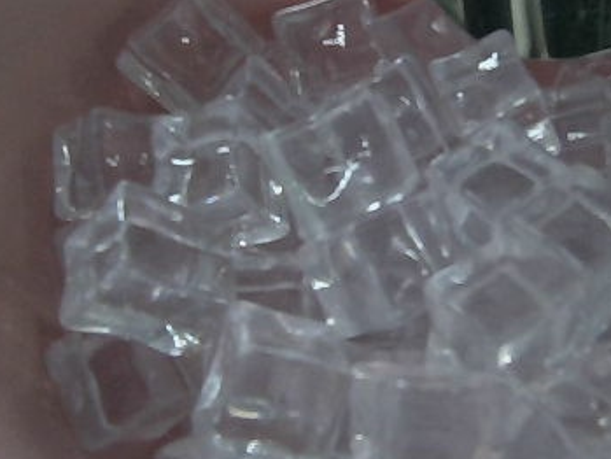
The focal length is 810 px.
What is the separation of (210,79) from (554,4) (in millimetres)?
93

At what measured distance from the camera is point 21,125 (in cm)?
19.7

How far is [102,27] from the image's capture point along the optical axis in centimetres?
21.3

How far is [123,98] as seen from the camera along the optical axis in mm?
219

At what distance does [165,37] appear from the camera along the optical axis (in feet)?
0.72

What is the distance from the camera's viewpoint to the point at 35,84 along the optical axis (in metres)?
0.20

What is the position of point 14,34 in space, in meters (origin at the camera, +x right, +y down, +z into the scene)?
(-0.067, -0.045, 0.195)

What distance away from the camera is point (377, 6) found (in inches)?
9.31

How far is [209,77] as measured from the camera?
0.22 m

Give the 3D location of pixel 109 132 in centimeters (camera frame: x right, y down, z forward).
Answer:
(-4.7, -2.4, 20.4)

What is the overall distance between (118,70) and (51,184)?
3.6 cm

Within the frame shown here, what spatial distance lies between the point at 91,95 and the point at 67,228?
1.44 inches

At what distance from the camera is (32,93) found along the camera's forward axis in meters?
0.20

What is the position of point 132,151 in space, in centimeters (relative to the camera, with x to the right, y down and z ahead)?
(-4.2, -1.9, 20.4)

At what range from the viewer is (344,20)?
0.748 feet

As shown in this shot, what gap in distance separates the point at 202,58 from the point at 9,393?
0.10 meters

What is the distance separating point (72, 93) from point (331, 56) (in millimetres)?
68
